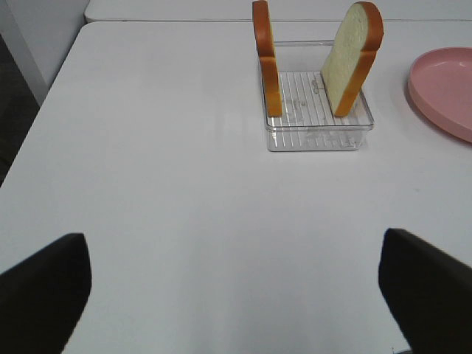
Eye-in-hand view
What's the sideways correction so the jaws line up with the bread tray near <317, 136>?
It comes to 10.8 cm to the right.
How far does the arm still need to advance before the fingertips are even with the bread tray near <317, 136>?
The bread tray near <317, 136> is 33.3 cm ahead.
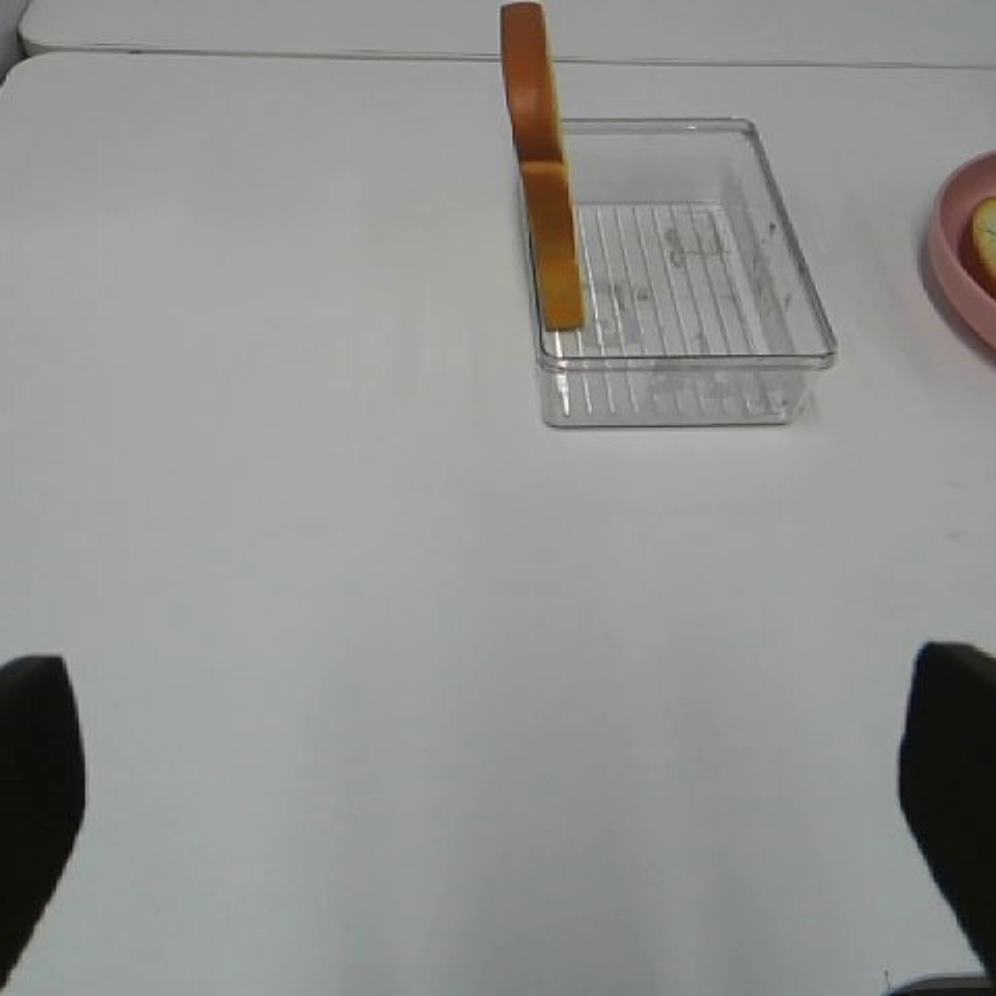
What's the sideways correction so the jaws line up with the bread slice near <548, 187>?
It comes to 3.1 cm to the right.
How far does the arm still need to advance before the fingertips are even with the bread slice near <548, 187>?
The bread slice near <548, 187> is 36.9 cm ahead.
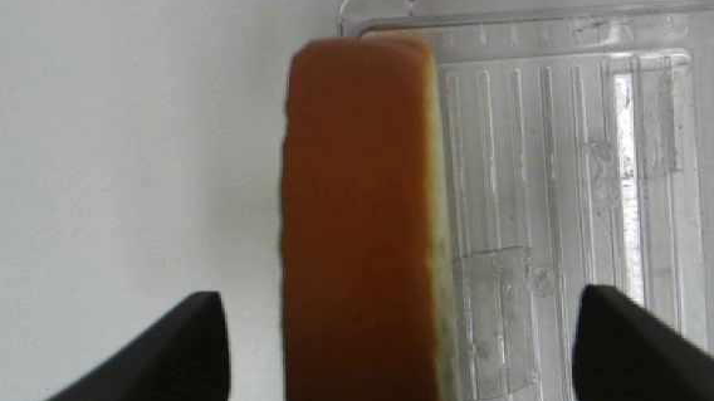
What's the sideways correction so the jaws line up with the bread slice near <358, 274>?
It comes to 0.5 cm to the left.
